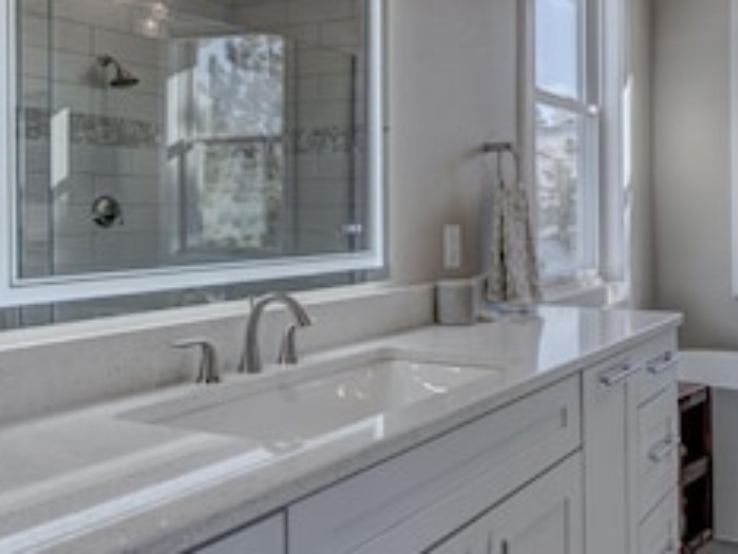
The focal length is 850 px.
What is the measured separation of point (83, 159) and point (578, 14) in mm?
2396

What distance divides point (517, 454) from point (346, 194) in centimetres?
76

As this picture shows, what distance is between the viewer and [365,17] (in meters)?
1.99

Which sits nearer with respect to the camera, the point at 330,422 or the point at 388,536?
the point at 388,536

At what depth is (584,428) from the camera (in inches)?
69.2

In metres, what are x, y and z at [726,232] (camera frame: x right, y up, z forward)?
(1.62, 0.20, 3.60)

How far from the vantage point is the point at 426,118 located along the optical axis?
220cm

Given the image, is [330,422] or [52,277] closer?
[52,277]

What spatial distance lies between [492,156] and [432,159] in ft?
1.00

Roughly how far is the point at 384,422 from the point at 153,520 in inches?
15.9

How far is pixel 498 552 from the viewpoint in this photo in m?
1.45

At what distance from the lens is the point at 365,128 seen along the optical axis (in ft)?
6.58

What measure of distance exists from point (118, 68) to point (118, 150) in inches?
5.3

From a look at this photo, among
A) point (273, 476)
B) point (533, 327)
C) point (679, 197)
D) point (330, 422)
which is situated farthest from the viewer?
point (679, 197)

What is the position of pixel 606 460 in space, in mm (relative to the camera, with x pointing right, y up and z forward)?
(542, -410, 1878)

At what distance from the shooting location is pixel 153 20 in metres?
1.55

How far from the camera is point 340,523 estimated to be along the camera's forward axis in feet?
3.64

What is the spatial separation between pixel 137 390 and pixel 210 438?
13.4 inches

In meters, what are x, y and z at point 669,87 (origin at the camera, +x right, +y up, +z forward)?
(1.39, 0.88, 3.69)

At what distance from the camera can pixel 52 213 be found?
141 cm

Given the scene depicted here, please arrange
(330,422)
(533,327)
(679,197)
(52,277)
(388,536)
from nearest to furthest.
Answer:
(388,536) → (52,277) → (330,422) → (533,327) → (679,197)

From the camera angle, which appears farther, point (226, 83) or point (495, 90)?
point (495, 90)

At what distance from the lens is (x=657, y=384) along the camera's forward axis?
2177mm
